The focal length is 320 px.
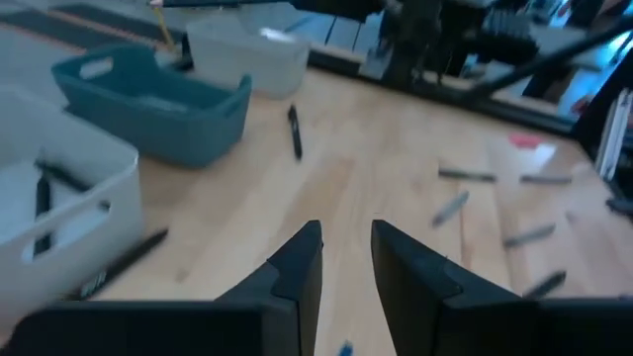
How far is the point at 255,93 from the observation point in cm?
55.0

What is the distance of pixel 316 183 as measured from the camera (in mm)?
388

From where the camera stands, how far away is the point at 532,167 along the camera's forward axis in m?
0.49

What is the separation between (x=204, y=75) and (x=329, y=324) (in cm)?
48.2

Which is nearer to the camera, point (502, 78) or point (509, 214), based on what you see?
point (509, 214)

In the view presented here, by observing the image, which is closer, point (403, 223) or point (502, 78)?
point (403, 223)

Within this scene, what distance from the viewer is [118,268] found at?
25.8 cm

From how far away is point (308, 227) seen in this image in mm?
97

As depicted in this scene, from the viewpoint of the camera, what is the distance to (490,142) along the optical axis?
0.54 metres

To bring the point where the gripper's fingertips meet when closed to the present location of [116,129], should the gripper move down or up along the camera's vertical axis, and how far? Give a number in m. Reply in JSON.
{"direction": "up", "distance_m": 0.078}

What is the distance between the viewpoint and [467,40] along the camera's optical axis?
0.88 meters

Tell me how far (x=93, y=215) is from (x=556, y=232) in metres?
0.51

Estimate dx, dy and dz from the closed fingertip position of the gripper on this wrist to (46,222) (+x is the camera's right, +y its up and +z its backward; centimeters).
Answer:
(-18.0, -0.7, -8.8)

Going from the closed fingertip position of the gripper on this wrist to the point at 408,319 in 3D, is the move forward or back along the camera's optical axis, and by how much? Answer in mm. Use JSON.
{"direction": "back", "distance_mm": 35}

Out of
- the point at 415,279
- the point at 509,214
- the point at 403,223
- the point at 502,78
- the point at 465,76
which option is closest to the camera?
the point at 415,279

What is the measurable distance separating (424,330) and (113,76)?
498mm

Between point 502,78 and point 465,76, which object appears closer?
point 502,78

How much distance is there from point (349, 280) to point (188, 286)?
137mm

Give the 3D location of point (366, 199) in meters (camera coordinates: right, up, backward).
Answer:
(0.056, -0.021, -0.380)

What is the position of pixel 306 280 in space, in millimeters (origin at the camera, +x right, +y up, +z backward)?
(-3, -21, -67)

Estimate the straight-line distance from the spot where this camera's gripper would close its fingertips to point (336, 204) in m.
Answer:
0.26

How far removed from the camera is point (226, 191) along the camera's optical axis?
355 millimetres

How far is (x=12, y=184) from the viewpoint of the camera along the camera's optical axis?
1.026 ft

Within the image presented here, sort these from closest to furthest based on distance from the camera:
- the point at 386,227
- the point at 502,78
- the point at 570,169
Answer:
the point at 386,227, the point at 570,169, the point at 502,78

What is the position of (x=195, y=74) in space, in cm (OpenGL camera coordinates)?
(-22.1, 19.0, -56.9)

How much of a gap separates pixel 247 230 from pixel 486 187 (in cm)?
32.4

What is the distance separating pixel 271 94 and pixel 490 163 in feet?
1.20
